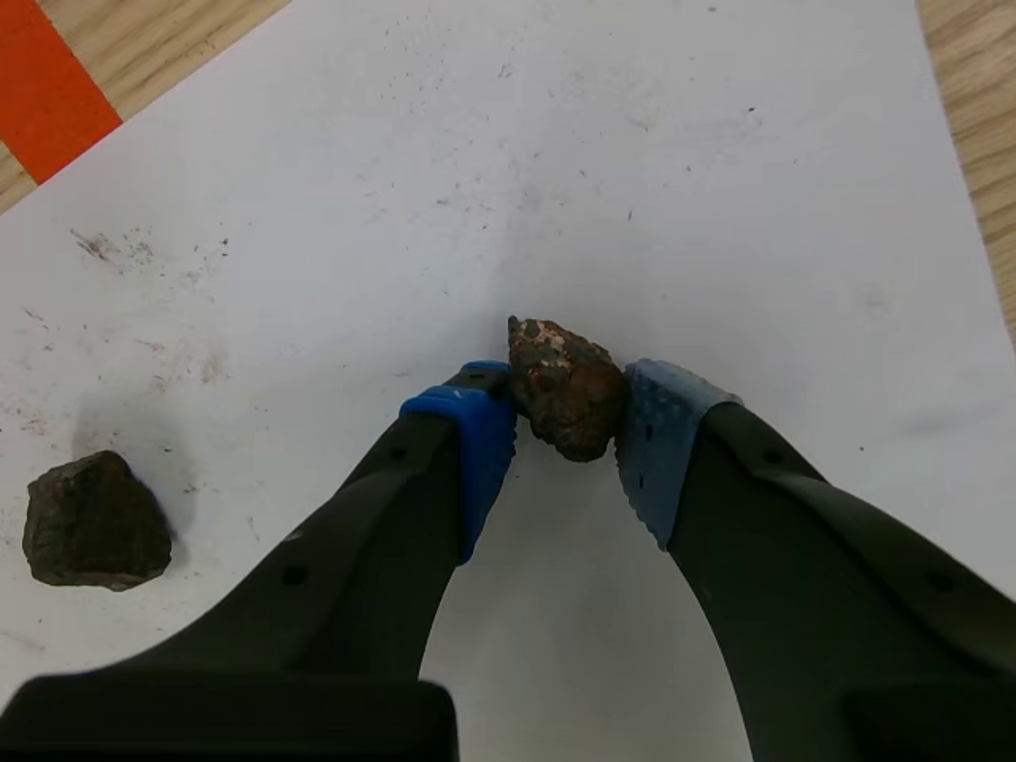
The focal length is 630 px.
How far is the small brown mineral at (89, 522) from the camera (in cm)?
12.2
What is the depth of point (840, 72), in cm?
9.5
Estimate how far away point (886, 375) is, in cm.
11.4
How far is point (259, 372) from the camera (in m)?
0.117
